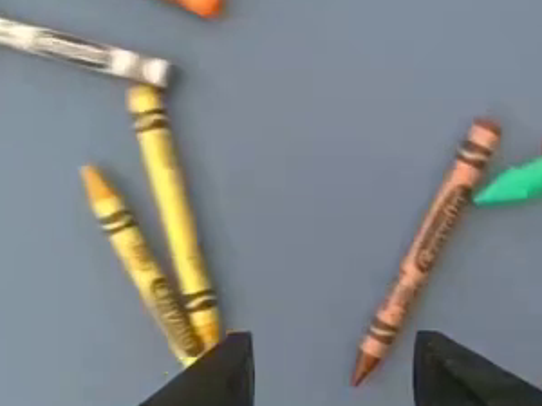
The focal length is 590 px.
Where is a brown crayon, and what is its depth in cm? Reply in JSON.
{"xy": [483, 143], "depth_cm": 17.2}
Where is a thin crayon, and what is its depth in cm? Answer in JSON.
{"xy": [105, 58], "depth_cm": 18.5}
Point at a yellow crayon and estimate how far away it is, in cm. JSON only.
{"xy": [105, 201], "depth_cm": 19.3}
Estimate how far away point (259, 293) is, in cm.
19.6
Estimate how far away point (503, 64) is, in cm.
17.1
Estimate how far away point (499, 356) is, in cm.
18.5
